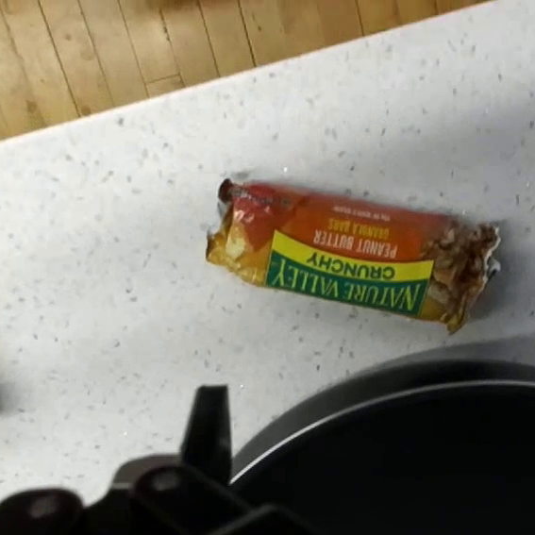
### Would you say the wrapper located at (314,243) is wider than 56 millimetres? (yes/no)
no

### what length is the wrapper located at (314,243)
112 millimetres

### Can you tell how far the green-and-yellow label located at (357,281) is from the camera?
281 millimetres

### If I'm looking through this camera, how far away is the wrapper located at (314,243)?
276 millimetres

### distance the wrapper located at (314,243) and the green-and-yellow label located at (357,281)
24 millimetres

